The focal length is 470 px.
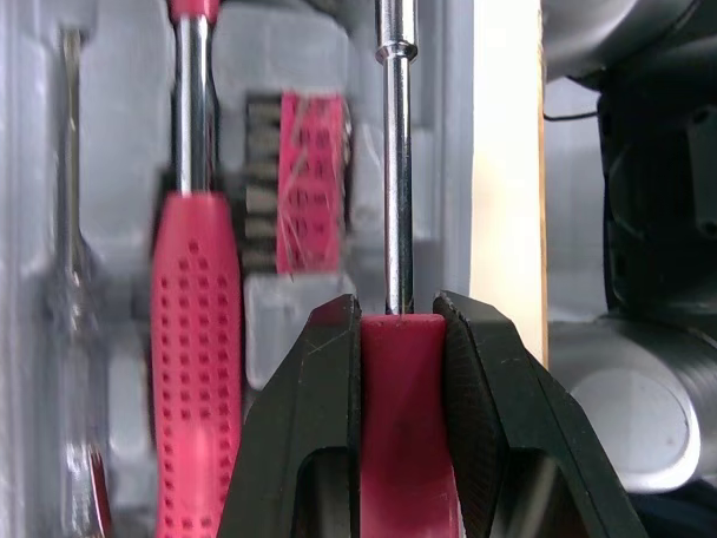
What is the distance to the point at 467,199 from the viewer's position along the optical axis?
132 mm

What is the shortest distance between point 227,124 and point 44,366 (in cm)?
7.5

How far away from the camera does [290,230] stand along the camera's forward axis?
0.400 ft

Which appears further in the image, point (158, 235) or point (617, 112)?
point (617, 112)

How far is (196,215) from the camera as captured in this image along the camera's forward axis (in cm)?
11.5

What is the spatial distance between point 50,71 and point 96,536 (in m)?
0.115

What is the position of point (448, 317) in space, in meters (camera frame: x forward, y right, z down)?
(0.085, 0.017, 0.009)

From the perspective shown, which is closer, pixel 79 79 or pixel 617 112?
pixel 79 79

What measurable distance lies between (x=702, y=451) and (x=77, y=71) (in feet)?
0.954

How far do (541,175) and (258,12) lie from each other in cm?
10.2

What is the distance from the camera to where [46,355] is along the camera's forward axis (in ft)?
0.365

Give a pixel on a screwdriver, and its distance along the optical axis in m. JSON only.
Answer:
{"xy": [390, 166], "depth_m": 0.100}

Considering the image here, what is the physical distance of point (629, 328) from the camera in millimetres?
256

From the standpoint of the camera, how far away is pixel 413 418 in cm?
8.0

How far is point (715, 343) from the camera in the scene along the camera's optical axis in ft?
0.788

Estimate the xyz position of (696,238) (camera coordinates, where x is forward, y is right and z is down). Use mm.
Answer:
(222, 163, -15)

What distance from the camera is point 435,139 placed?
0.132m
